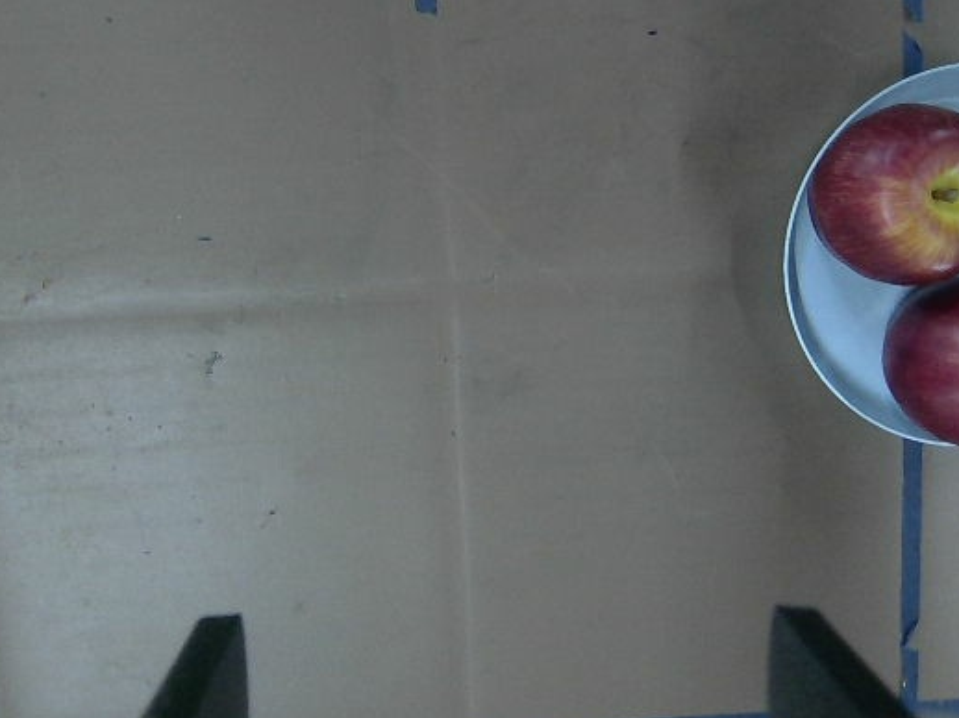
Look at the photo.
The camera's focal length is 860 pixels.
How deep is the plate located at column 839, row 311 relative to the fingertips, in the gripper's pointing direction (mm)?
It's 269 millimetres.
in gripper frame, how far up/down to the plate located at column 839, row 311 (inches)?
Go 1.4 inches up.
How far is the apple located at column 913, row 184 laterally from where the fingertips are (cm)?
Close to 18.2 centimetres to the right.
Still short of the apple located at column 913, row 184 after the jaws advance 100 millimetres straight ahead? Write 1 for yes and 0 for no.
1
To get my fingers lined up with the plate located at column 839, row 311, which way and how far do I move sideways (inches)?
7.2 inches to the right, roughly.
